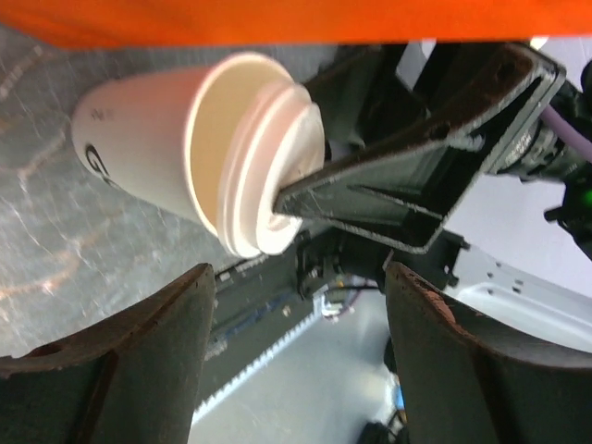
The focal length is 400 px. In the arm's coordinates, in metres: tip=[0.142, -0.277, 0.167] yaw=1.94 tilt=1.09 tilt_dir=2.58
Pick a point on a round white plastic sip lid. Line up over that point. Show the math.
Round white plastic sip lid: at (276, 152)
Where the gripper would land: (70, 210)
Error right in the image: about 0.023 m
Error up in the image: about 0.040 m
Image right, in the arm's axes = (cos(yaw), sin(yaw)) = (cos(1.94), sin(1.94)) = (-0.361, 0.933)
Image up, in the arm's axes = (-sin(yaw), cos(yaw)) = (-0.933, -0.361)
Move = error right * image right + error up * image up = 0.023 * (-0.361, 0.933) + 0.040 * (-0.933, -0.361) = (-0.046, 0.007) m
Target = tip + move = (0.142, -0.277) + (-0.046, 0.007) = (0.096, -0.270) m
Distance to move = sqrt((-0.046)^2 + 0.007^2) = 0.047 m
Lined up before the move (within 0.02 m)? 0.047 >= 0.02, so no
